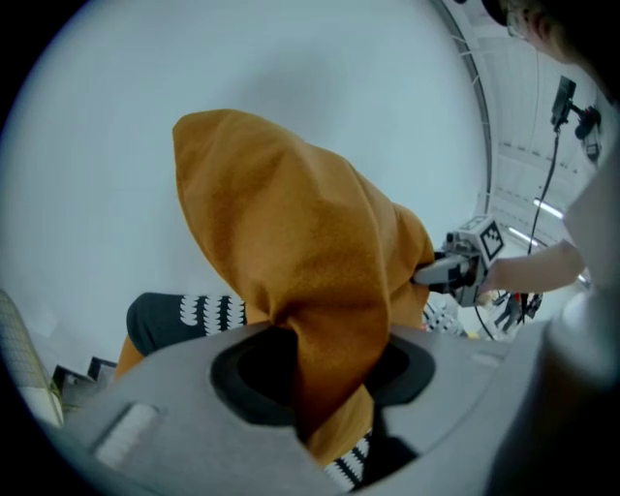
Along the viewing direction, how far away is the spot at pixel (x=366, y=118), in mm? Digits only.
364
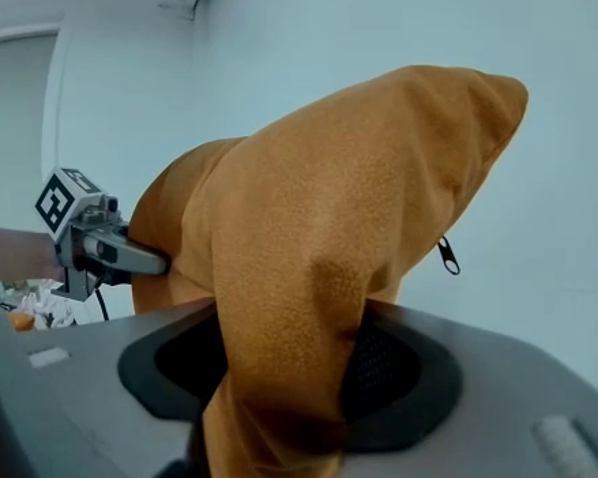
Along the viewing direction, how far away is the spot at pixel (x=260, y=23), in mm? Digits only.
620
